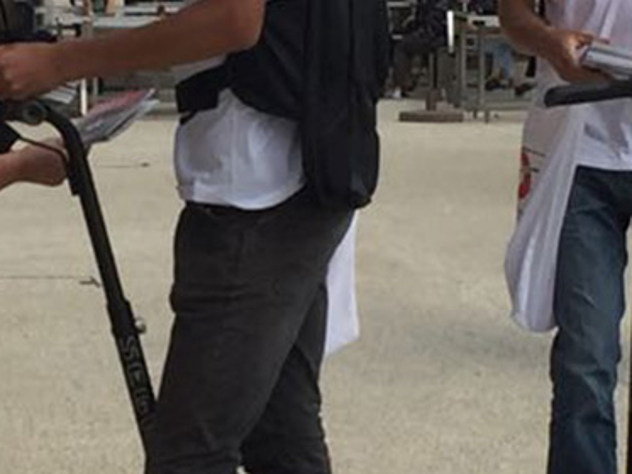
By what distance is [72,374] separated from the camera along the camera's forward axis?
9.94 metres

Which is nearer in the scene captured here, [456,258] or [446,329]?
[446,329]

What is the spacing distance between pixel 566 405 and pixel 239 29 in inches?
53.1

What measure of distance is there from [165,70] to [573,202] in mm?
1204

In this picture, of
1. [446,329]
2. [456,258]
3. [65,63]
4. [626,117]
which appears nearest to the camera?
[65,63]

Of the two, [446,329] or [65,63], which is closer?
[65,63]

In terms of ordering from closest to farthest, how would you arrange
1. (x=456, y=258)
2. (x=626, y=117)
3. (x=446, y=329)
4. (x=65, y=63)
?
(x=65, y=63) < (x=626, y=117) < (x=446, y=329) < (x=456, y=258)

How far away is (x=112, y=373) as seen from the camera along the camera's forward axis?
994cm

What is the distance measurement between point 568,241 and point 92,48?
133 centimetres

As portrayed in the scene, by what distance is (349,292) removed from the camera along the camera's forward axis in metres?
5.03

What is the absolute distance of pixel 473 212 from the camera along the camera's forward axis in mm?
15768

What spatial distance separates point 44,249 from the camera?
1379cm

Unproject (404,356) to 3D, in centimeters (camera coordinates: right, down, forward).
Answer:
(31, 42, 1045)

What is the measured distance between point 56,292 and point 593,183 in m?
6.96

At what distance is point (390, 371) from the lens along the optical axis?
10.1 metres

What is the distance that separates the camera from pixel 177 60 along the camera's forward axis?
4.39 metres

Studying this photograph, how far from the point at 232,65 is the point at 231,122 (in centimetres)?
9

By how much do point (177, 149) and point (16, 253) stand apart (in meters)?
9.01

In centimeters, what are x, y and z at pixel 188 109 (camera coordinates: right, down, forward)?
(-20, -20, 464)

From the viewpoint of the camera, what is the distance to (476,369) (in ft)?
33.2

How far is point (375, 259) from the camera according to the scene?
44.3ft

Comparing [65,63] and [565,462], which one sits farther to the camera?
[565,462]

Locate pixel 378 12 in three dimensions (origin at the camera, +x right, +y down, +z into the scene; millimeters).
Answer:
(98, -350, 4612)
